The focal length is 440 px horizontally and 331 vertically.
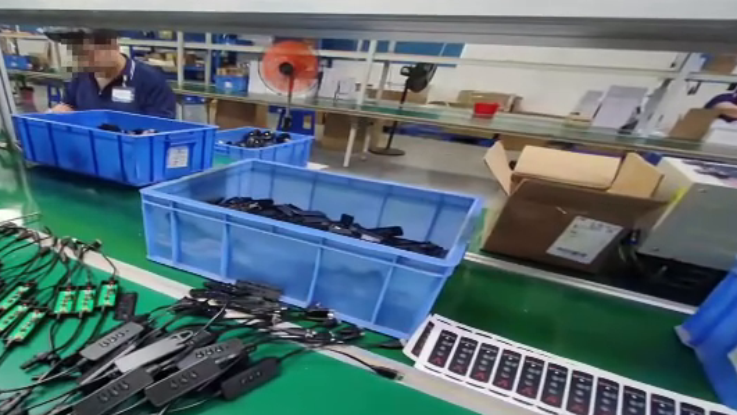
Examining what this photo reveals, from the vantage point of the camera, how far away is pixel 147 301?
0.56m

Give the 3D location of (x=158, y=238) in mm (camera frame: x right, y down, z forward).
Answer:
(-342, 64, 665)

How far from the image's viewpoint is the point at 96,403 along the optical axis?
1.127 feet

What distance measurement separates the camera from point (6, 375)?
1.217 ft

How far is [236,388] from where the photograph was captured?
16.50 inches

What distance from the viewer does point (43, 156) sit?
1.14m

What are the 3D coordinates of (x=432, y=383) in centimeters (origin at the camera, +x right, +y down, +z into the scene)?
(7.1, 26.7, 50.7)

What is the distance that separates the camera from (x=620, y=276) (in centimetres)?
98.2

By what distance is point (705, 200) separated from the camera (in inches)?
34.23

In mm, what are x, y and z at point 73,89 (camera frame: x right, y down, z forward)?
(-1287, -706, 1774)

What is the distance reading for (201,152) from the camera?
1.27m

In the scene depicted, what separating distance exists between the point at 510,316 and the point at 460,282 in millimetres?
134

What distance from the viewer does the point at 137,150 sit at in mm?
1027

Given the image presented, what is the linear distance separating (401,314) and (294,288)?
0.508 feet
